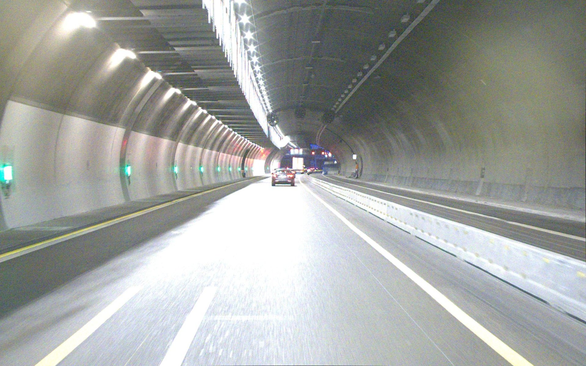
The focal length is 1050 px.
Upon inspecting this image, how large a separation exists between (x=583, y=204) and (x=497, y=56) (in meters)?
7.90

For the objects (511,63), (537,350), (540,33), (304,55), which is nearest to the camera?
(537,350)

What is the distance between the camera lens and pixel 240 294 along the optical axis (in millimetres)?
12241

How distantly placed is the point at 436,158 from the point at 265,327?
215 ft

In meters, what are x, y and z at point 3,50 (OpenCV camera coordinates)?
(-5.86, -2.62, 21.35)

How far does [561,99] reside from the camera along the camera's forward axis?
37660mm

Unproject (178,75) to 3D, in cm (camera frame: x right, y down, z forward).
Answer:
(-455, -417, 4224)

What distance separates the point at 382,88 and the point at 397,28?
27689 millimetres

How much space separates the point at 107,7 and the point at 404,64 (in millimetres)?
33163

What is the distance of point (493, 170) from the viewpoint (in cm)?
5306

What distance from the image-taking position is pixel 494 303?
11549mm

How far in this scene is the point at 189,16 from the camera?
25.8m

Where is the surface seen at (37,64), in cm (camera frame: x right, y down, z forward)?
(-583, -264, 2409)

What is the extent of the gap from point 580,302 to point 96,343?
4794 mm

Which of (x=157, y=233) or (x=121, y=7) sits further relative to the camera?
(x=121, y=7)

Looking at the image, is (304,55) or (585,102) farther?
(304,55)

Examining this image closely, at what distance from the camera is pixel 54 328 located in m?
9.63

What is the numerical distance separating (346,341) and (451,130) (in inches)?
2213

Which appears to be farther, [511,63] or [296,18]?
[296,18]

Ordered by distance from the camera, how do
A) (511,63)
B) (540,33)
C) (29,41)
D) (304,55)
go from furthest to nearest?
(304,55) → (511,63) → (540,33) → (29,41)

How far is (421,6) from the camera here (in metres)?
40.2

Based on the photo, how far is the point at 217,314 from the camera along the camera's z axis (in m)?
10.7

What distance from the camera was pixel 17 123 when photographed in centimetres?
2464
